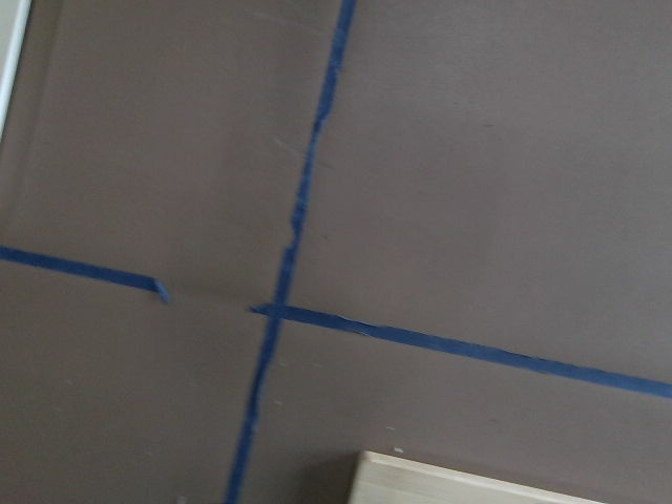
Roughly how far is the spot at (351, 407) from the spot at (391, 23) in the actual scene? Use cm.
27.8 centimetres

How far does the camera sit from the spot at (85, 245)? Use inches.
13.9 inches

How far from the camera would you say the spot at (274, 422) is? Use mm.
345 millimetres

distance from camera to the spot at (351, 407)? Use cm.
34.3 centimetres

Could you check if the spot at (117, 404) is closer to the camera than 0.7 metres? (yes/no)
yes

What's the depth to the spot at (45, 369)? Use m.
0.352 metres

